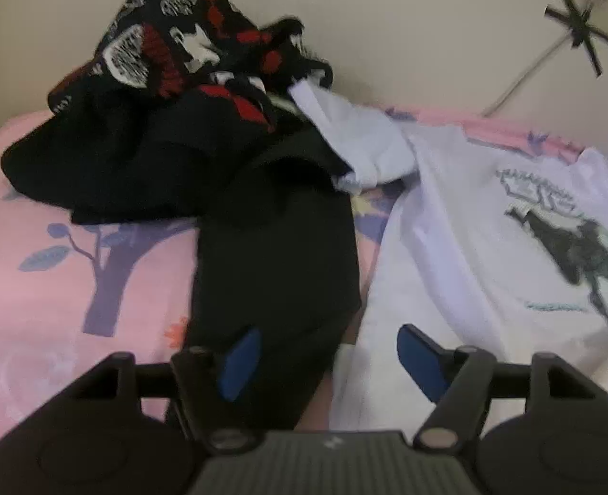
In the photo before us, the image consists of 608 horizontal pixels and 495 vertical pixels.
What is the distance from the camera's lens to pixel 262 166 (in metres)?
0.266

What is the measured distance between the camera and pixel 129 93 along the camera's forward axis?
243mm

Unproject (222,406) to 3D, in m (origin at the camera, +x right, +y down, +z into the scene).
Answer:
(-0.018, 0.034, 0.071)

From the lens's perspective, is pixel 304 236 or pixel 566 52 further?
pixel 566 52

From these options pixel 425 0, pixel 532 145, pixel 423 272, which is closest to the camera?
pixel 423 272

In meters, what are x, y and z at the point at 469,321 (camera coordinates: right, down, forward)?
(0.105, 0.047, 0.208)

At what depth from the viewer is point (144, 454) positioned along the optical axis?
0.052m

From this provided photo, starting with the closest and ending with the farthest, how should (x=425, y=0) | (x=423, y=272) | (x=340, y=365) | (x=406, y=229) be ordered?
(x=340, y=365) < (x=423, y=272) < (x=406, y=229) < (x=425, y=0)

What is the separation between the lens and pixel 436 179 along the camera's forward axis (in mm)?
301

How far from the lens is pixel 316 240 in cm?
25.0

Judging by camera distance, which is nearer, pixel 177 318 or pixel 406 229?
pixel 177 318

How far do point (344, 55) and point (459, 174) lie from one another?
233 mm

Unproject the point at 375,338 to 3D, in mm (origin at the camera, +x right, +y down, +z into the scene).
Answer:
(42, 54, 206)

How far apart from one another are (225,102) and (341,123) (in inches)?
4.86

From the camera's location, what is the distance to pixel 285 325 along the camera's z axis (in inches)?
7.83

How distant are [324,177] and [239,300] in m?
0.137

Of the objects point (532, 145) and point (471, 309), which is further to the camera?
point (532, 145)

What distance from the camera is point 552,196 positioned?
357 mm

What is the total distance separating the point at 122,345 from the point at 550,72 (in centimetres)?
68.6

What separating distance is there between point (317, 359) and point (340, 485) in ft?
0.464

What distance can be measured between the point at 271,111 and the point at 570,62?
1.827ft

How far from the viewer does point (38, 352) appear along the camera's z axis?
0.168 meters

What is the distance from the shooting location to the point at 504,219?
0.309 m
